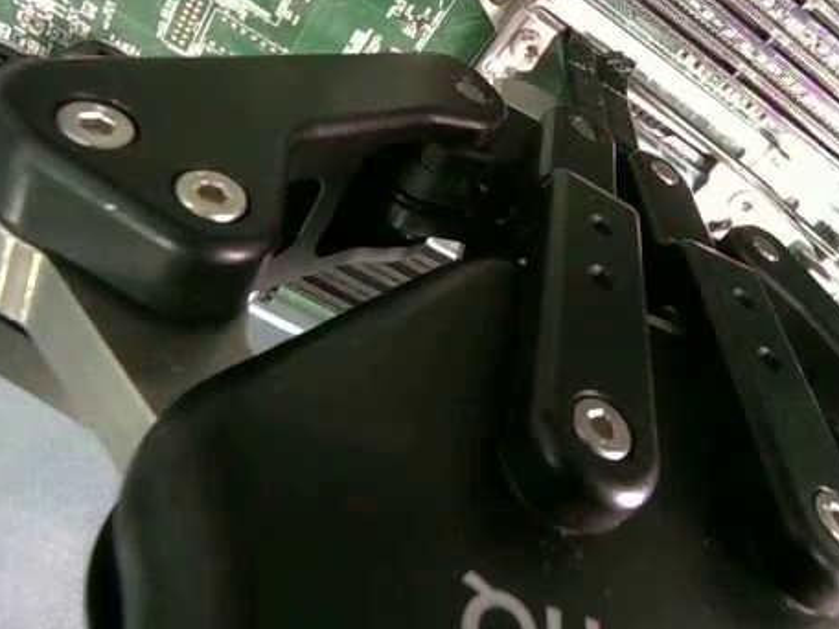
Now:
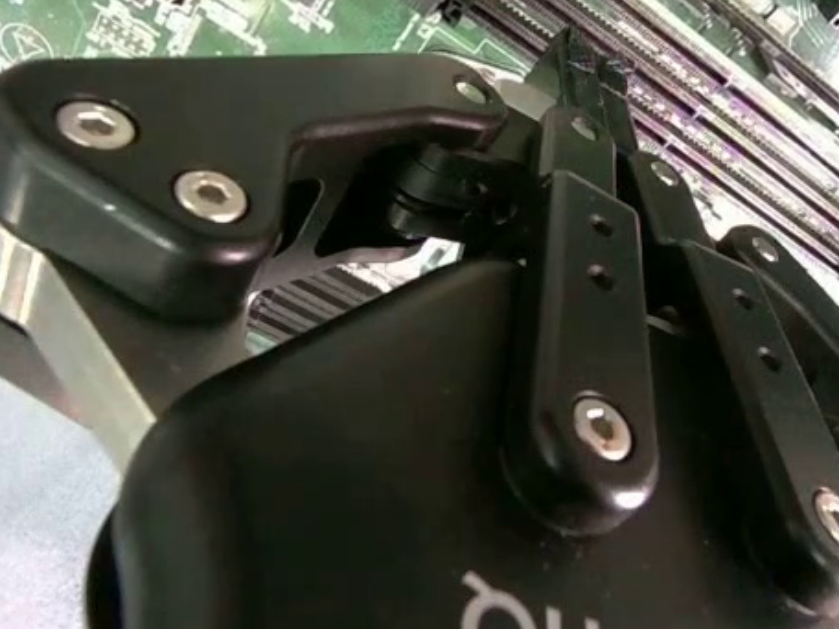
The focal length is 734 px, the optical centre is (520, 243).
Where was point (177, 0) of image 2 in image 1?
out of view
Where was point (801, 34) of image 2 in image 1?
out of view
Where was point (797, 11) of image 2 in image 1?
out of view
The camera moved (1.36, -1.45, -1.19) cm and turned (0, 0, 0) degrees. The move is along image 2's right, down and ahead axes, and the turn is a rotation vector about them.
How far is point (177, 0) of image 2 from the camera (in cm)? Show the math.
Same point in image 1: out of view, so can't triangulate
Depth ≈ 15.3 cm
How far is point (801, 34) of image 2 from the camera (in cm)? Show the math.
Same point in image 1: out of view, so can't triangulate
Depth ≈ 16.5 cm
